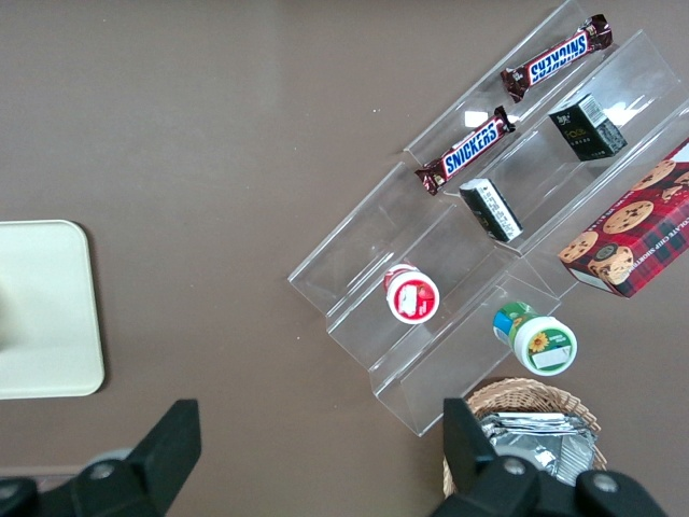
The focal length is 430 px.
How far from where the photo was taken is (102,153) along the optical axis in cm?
58.2

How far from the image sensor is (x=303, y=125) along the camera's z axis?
0.583m

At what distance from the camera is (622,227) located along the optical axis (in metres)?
0.390

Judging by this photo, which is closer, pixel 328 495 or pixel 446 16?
pixel 446 16

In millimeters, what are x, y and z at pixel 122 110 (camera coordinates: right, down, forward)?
(-306, -194, 575)

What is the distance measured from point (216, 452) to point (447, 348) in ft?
1.253

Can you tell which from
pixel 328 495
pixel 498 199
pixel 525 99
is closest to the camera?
pixel 498 199

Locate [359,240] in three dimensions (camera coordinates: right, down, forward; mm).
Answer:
(11, -21, 603)

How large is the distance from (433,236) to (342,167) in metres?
0.159

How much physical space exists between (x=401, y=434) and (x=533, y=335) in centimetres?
36.1

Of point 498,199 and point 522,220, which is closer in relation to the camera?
point 498,199

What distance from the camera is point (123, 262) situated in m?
0.602

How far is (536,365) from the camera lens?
0.371 metres

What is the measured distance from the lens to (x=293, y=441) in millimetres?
644

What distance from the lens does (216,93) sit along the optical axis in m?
0.576

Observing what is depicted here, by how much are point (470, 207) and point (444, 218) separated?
0.405 feet

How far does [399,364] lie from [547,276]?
8.33 inches

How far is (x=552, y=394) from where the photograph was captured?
60.2cm

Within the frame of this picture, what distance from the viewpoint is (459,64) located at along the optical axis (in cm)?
57.9

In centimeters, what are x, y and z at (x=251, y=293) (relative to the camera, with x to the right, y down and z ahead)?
(-14.3, 5.5, 61.3)

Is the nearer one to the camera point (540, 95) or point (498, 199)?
point (498, 199)

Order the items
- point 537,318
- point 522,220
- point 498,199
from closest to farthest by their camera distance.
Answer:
point 537,318 < point 498,199 < point 522,220

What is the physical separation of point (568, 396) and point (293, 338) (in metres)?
0.395
